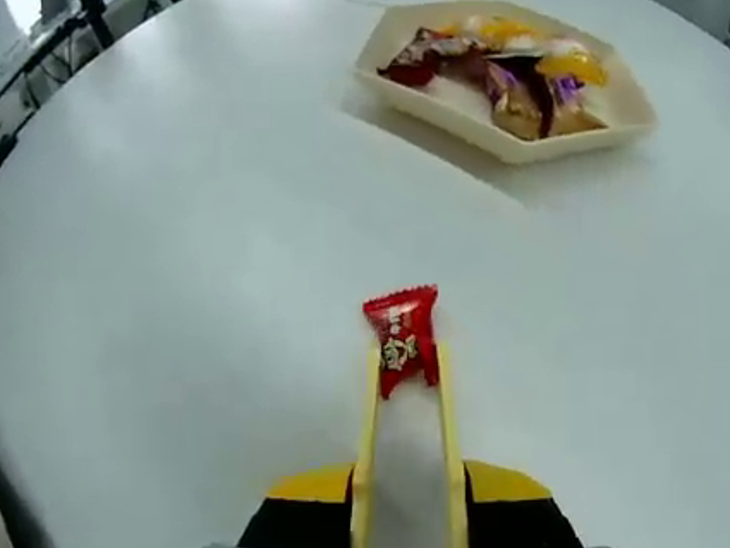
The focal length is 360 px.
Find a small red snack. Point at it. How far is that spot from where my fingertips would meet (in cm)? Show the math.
Where the fingertips would meet: at (440, 443), depth: about 12.8 cm
Small red snack: at (401, 318), depth: about 14.4 cm
Ahead = object depth - fingertip depth = 14.4 - 12.8 = 1.6 cm
Right of the fingertips: about -1.5 cm
Down from the fingertips: about -4.6 cm
Total distance = sqrt(ahead^2 + right^2 + down^2) = sqrt(1.6^2 + (-1.5)^2 + (-4.6)^2) = 5.1 cm
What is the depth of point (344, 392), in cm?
13.9
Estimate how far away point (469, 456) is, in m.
0.129
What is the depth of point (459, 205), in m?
0.178
